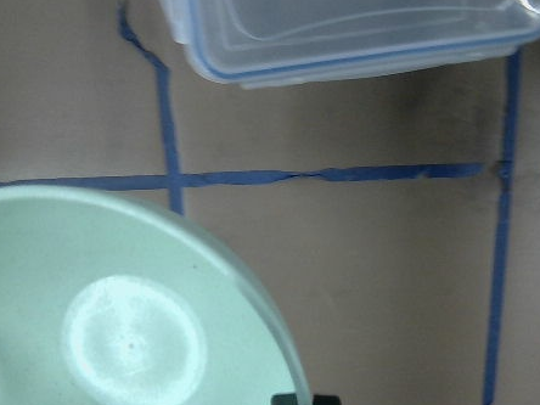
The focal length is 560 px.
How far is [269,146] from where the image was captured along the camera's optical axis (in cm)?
39.7

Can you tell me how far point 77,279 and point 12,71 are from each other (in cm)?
24.5

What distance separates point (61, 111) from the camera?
38.7 cm

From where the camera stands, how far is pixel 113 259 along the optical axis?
0.616ft

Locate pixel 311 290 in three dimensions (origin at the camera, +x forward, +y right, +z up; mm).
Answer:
(421, 32, -66)

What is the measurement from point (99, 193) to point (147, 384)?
0.304 ft

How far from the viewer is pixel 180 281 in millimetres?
193

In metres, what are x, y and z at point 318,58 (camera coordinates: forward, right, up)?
(0.309, 0.026, 0.078)

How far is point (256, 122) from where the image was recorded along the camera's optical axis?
15.46 inches

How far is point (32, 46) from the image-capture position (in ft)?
1.237

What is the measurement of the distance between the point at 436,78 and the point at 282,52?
5.26 inches

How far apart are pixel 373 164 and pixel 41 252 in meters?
0.271

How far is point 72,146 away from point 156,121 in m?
0.062

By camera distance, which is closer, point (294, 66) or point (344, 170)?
point (294, 66)

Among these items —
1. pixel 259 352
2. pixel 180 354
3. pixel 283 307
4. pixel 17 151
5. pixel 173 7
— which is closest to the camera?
pixel 259 352

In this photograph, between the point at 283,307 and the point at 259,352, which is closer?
the point at 259,352

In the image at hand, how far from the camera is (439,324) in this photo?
1.415 ft

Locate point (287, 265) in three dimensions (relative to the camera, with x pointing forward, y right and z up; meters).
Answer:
(0.416, 0.013, -0.047)

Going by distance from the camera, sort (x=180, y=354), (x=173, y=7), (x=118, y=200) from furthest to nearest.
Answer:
1. (x=173, y=7)
2. (x=180, y=354)
3. (x=118, y=200)

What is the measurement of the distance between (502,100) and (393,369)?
0.217 meters

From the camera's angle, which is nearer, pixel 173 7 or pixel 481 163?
pixel 173 7

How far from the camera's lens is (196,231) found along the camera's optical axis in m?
0.153

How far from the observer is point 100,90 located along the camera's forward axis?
385mm
